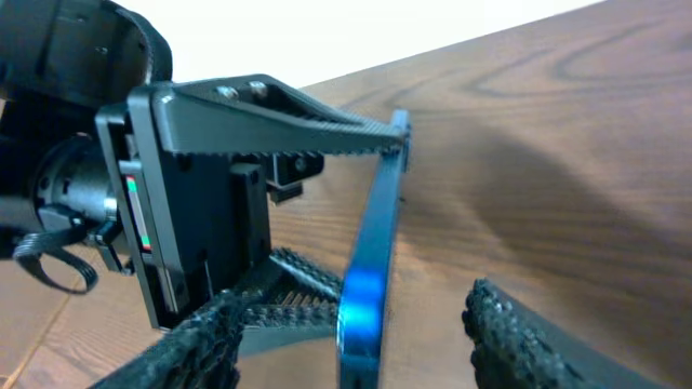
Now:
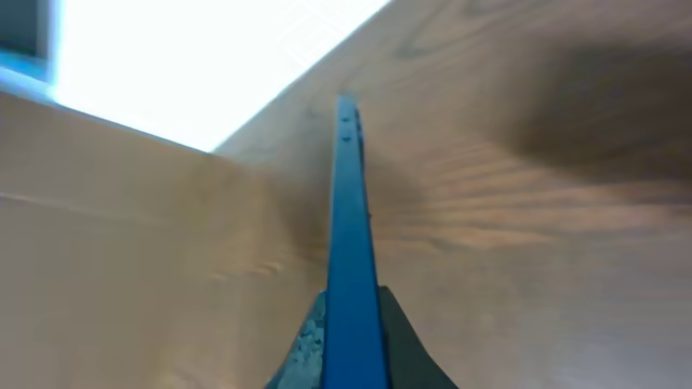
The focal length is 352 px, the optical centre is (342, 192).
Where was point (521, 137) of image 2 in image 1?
[606, 201]
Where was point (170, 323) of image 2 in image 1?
[66, 298]
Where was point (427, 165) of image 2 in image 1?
[489, 202]
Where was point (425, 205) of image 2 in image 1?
[482, 240]
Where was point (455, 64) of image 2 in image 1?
[533, 118]
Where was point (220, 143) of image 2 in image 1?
hidden
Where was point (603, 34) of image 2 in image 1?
out of view
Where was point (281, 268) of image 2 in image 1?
hidden
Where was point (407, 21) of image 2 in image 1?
[479, 67]
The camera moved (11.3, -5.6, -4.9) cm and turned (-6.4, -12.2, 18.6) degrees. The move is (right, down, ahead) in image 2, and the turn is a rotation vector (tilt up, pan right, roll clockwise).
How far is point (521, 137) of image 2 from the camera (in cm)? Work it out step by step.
Same point in image 1: (606, 201)
Lens distortion: small
Without the rotation = (606, 201) rotated by (6.4, 12.2, -18.6) degrees = (732, 40)
Disparity in x = 732 - 521 = 211 px
Pixels from centre = 732 - 342 = 390 px
Depth = (focal length * move right - pixels from centre * move ahead) / disparity = (352 * 11.3 - 390 * (-4.9)) / 211 = (3977.6 - (-1911)) / 211 = 5888.6 / 211 = 27.9 cm
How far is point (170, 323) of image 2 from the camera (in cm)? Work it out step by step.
Same point in image 1: (66, 298)
Lens distortion: small
Without the rotation = (66, 298) rotated by (6.4, 12.2, -18.6) degrees = (210, 306)
Disparity in x = 210 - 170 = 40 px
Pixels from centre = 210 - 342 = -132 px
Depth = (focal length * move right - pixels from centre * move ahead) / disparity = (352 * 11.3 - (-132) * (-4.9)) / 40 = (3977.6 - 646.8) / 40 = 3330.8 / 40 = 83.3 cm
